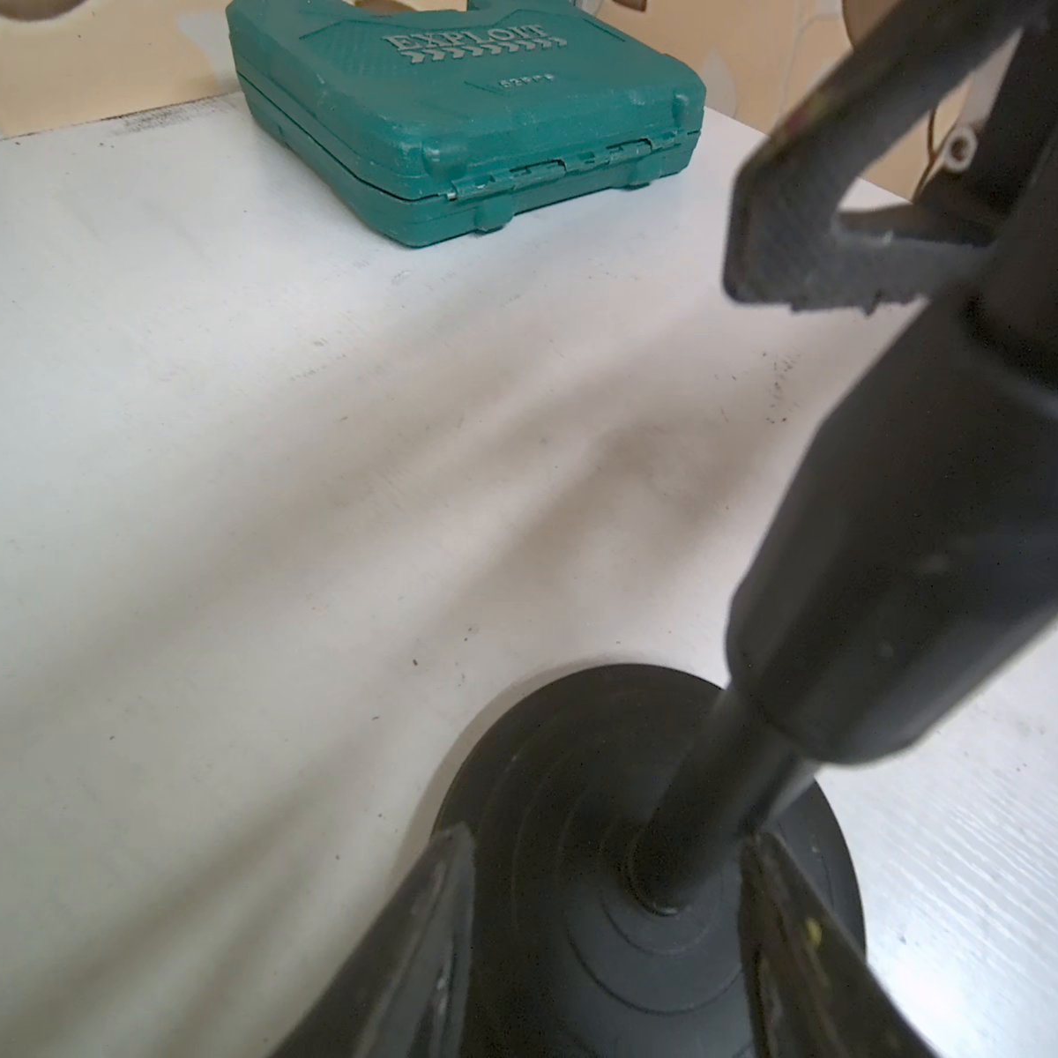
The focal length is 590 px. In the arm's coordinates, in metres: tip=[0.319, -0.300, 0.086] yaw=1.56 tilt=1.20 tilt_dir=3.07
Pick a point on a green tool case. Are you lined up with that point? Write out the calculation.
Green tool case: at (459, 119)
Where the gripper would land if lowered vertically: (565, 934)
Offset right in the image ≈ -0.075 m
Offset up in the image ≈ 0.312 m
Image right, in the arm's axes = (cos(yaw), sin(yaw)) = (cos(1.56), sin(1.56)) = (0.011, 1.000)
Image up, in the arm's axes = (-sin(yaw), cos(yaw)) = (-1.000, 0.011)
Move = offset right × image right + offset up × image up = -0.075 × (0.011, 1.000) + 0.312 × (-1.000, 0.011) = (-0.313, -0.072) m
Target = tip + move = (0.319, -0.300) + (-0.313, -0.072) = (0.006, -0.372) m
Length of the move = √((-0.313)² + (-0.072)²) = 0.321 m
Lined up (within 0.02 m)? 0.321 ≥ 0.02, so no
